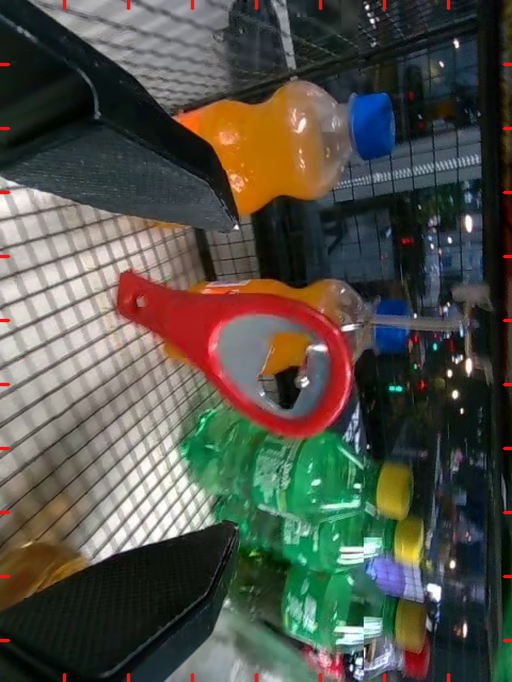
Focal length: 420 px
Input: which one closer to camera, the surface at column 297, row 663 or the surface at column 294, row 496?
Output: surface at column 297, row 663
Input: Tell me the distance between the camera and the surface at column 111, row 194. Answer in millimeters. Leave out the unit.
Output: 76
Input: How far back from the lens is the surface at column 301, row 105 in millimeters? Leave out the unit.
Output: 209
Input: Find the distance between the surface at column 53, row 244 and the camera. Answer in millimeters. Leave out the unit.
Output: 225
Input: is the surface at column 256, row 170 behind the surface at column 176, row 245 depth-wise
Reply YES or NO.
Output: NO.
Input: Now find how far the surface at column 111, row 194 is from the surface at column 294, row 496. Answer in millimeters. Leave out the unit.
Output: 239
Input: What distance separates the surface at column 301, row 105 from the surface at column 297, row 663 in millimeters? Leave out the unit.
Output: 238
